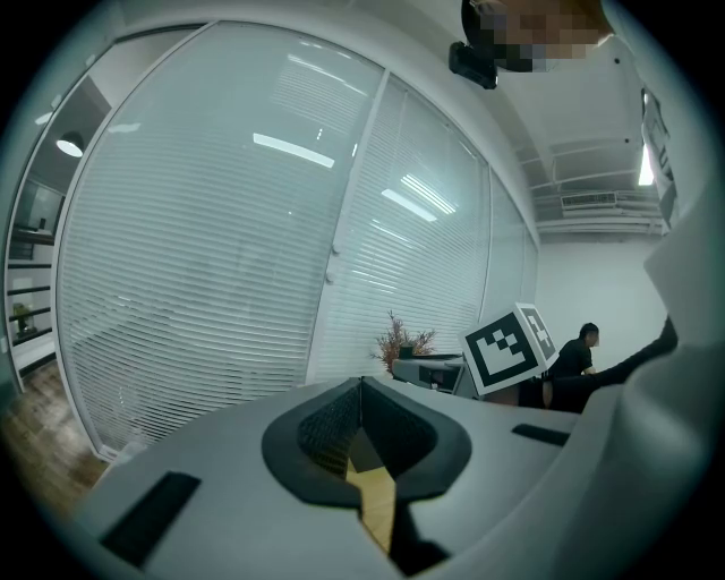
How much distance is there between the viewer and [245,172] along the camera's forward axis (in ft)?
1.319

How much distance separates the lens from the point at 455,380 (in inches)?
6.35

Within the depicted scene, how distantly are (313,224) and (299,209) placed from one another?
67mm

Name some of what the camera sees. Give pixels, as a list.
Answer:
- person (583, 346)

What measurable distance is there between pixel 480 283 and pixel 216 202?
1410 millimetres

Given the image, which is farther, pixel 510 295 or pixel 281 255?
pixel 510 295

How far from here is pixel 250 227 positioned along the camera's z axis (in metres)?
0.437

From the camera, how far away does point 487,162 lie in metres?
1.066

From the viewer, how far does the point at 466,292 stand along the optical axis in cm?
94.3

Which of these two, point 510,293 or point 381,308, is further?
point 510,293

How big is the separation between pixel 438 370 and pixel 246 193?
0.633 metres

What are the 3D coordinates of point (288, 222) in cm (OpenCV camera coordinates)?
(-23.4, -21.3, 48.7)

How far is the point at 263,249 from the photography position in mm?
462

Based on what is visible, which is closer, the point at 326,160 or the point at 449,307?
the point at 326,160

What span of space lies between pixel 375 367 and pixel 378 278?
368mm

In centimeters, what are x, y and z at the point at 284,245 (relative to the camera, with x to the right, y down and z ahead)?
(-24.1, -14.1, 49.0)

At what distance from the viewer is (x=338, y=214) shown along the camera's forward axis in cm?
54.5

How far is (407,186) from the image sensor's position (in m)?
0.683
